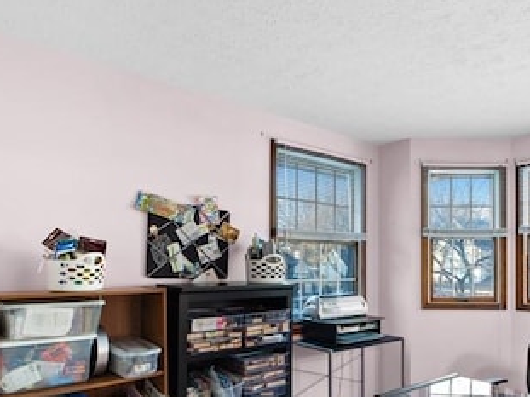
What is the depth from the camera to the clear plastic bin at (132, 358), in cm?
223.8
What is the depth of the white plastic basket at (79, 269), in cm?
201.8
